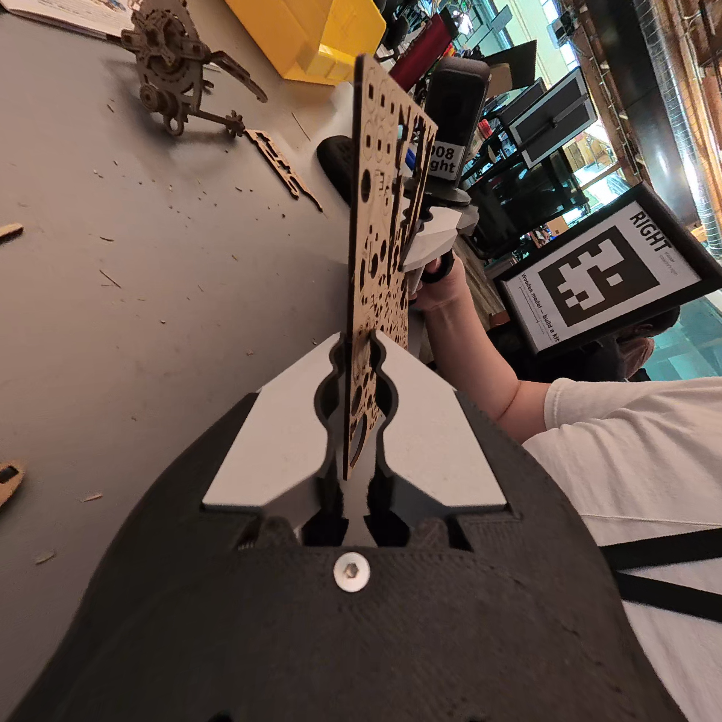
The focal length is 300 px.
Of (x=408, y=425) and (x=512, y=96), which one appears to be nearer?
(x=408, y=425)

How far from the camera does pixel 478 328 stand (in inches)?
14.80

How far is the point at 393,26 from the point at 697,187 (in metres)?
6.339

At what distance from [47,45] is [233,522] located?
0.267 metres

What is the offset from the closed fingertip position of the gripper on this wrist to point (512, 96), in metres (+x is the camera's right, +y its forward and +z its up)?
(2.086, 4.010, 3.616)

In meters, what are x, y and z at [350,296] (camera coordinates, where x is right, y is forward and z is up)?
(-0.004, 0.121, 0.026)

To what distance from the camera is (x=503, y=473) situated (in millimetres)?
70

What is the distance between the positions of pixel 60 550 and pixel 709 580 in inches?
13.42

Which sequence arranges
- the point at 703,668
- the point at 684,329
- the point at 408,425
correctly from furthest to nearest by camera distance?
1. the point at 684,329
2. the point at 703,668
3. the point at 408,425

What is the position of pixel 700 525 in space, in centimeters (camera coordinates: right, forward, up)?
(23.7, 21.2, -11.5)

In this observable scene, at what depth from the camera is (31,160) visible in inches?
5.33

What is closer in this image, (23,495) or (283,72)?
(23,495)

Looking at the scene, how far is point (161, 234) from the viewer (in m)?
0.166

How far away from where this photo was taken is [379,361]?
0.381 feet

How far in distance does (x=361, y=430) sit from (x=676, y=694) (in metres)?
0.227

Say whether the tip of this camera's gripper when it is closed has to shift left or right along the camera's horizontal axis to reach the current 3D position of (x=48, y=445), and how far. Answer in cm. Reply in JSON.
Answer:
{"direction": "left", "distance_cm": 10.7}

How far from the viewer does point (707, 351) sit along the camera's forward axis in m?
4.090

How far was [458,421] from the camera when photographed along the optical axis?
8.4 cm

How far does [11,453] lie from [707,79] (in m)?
6.916

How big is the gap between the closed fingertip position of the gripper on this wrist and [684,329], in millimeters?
6558

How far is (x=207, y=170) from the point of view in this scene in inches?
8.29

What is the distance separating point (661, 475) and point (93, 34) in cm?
50.6

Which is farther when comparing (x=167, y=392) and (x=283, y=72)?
(x=283, y=72)

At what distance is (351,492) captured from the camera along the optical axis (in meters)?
0.190

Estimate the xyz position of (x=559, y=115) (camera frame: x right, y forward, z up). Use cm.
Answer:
(92.5, 141.2, 114.6)

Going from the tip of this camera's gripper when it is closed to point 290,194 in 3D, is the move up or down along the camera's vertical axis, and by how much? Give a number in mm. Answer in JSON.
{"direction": "up", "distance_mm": 136}

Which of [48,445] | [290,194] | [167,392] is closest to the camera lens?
[48,445]
